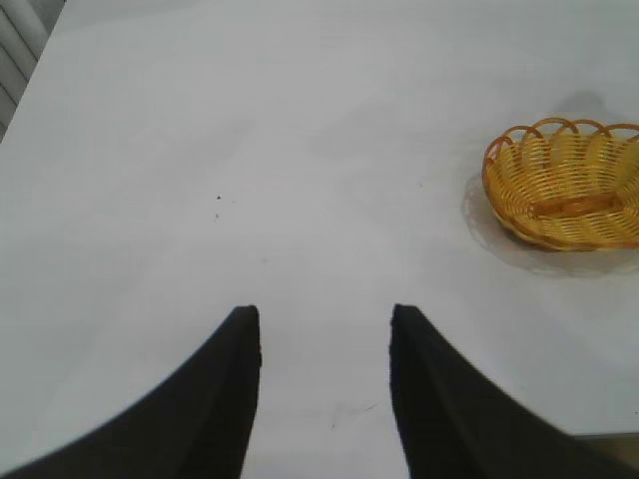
distance from camera to the basket located at [564, 184]?
Answer: 40.3 centimeters.
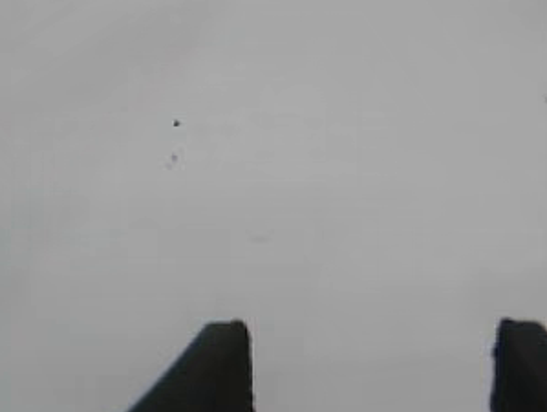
distance from camera to the spot at [202, 240]?
Answer: 42.3 centimeters.
